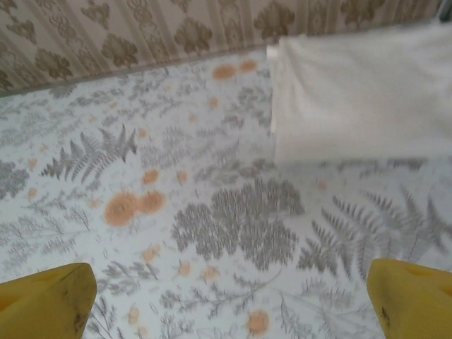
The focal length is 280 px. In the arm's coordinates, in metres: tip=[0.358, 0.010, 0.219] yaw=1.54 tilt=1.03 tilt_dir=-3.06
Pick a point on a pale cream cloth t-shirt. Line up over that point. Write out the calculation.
Pale cream cloth t-shirt: pixel (361, 92)
Where the gripper would land: (270, 322)
Gap right in the image ≈ 0.139 m
Gap up in the image ≈ 0.246 m
Image right, in the arm's axes = (cos(yaw), sin(yaw)) = (cos(1.54), sin(1.54)) = (0.031, 1.000)
Image up, in the arm's axes = (-sin(yaw), cos(yaw)) = (-1.000, 0.031)
Move = gap right × image right + gap up × image up = 0.139 × (0.031, 1.000) + 0.246 × (-1.000, 0.031) = (-0.242, 0.147) m
Target = tip + move = (0.358, 0.010) + (-0.242, 0.147) = (0.116, 0.157) m
Length of the move = √((-0.242)² + 0.147²) = 0.283 m
Already lined up (within 0.02 m)? 0.283 ≥ 0.02, so no
